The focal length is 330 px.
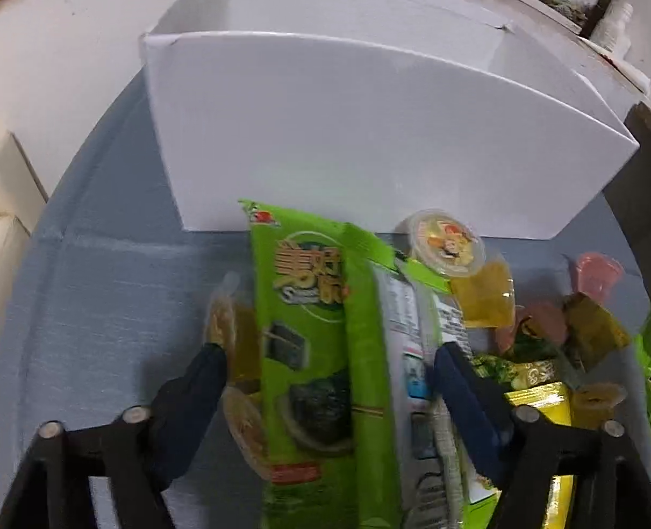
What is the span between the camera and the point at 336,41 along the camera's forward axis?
0.309 feet

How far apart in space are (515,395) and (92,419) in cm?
20.5

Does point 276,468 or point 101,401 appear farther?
point 101,401

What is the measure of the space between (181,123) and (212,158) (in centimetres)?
2.3

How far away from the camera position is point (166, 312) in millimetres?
157

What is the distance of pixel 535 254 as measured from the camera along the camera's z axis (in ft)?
0.732

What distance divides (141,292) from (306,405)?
0.374ft

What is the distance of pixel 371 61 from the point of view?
4.00 inches

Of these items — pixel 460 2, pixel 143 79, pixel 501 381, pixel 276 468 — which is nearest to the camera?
pixel 276 468

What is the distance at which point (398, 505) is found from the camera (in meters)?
0.079

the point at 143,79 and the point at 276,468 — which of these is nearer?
the point at 276,468

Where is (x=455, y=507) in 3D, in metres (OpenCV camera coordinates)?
(0.043, 0.082, 0.082)

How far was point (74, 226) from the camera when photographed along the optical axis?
170 mm

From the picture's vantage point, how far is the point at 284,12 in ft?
0.763

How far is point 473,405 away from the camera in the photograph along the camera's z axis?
0.080m

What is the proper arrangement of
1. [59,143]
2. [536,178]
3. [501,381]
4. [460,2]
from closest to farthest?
[501,381] → [536,178] → [460,2] → [59,143]

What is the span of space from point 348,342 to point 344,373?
1.1 centimetres

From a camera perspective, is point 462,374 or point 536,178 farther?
point 536,178

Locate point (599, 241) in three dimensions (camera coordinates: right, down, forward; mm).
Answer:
(281, -22, 254)

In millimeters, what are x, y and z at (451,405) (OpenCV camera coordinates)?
(40, 45, 93)

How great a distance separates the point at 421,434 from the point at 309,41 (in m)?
0.136

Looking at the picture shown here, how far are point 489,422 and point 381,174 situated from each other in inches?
4.76

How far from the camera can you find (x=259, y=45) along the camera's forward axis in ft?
0.304
